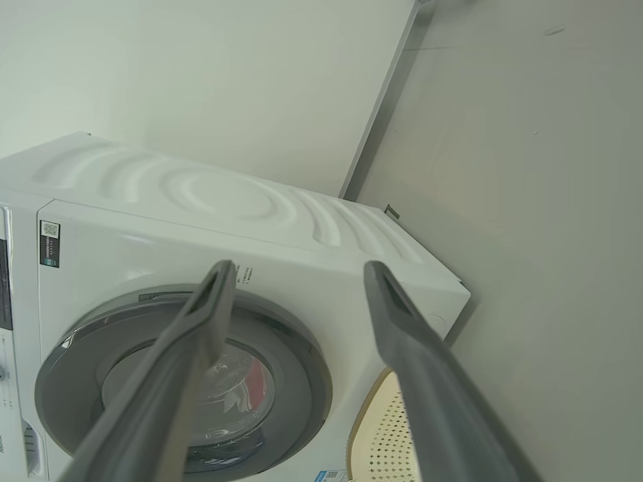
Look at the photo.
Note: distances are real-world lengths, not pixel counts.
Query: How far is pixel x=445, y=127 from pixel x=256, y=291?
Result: roughly 589 millimeters
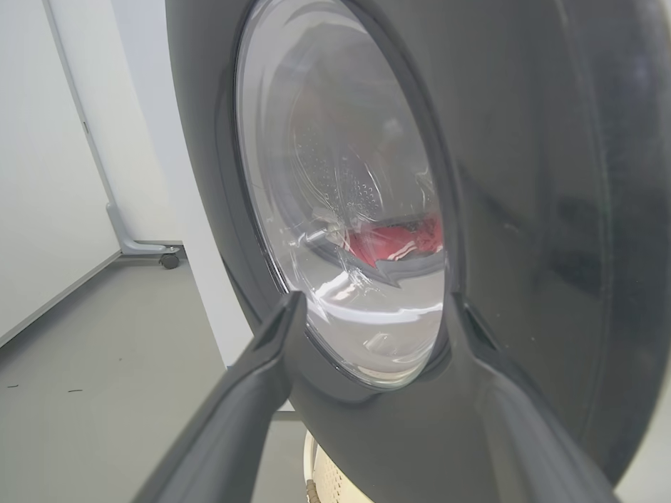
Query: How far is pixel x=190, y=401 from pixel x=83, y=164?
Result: roughly 767 millimeters
